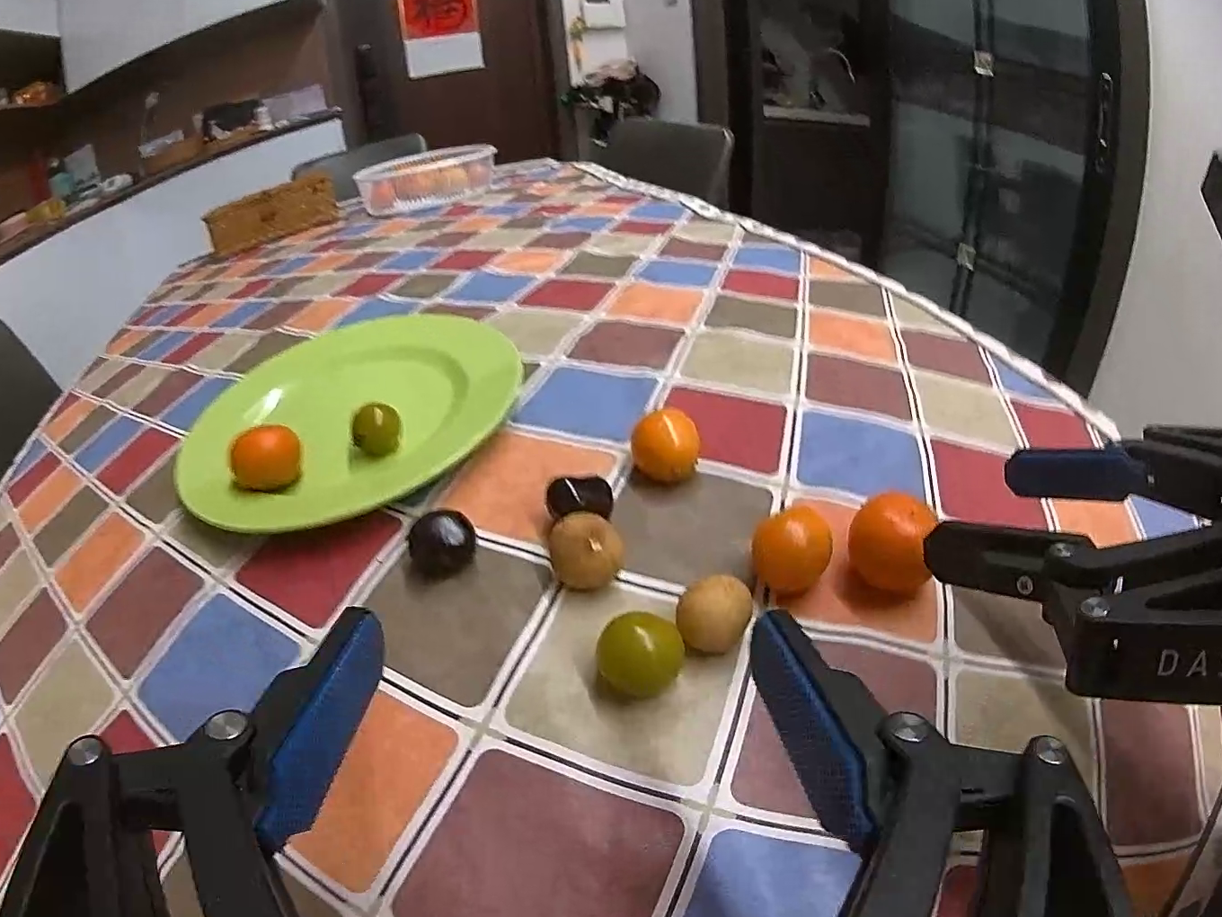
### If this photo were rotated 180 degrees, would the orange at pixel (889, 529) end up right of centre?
No

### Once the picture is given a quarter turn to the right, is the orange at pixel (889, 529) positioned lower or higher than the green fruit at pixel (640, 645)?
Lower

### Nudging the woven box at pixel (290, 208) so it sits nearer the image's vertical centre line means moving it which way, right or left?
Right

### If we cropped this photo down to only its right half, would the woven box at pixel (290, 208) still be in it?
No

